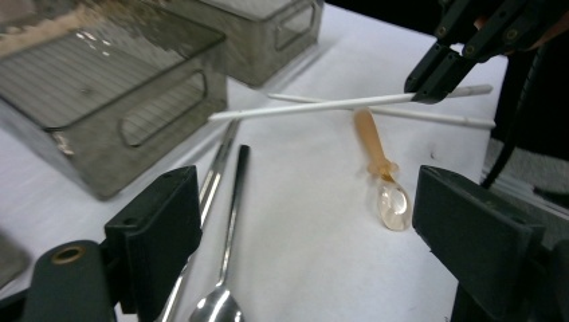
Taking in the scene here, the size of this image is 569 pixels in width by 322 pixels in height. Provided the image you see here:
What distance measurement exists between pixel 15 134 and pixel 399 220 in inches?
12.69

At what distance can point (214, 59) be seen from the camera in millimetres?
244

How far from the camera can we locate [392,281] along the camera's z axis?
19.9 cm

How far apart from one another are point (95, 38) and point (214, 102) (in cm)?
21.8

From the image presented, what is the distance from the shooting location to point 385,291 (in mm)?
194

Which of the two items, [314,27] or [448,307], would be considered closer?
[448,307]

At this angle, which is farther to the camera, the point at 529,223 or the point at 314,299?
the point at 314,299

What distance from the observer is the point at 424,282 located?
0.200 metres

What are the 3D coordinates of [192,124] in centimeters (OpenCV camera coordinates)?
(-8.3, -3.3, 26.2)

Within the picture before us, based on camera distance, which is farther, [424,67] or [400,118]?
[400,118]

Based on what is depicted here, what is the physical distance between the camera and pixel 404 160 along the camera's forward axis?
10.78 inches

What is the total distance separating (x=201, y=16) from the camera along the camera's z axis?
0.978ft

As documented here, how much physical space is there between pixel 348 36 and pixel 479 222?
1.340 feet

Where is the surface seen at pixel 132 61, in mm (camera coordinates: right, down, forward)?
(-179, -118, 340)

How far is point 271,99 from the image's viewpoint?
31.8 centimetres

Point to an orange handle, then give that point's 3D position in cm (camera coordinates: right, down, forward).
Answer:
(371, 140), at (8.0, -2.0, 27.0)

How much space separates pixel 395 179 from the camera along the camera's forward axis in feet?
0.847

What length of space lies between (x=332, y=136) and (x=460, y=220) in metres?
0.215
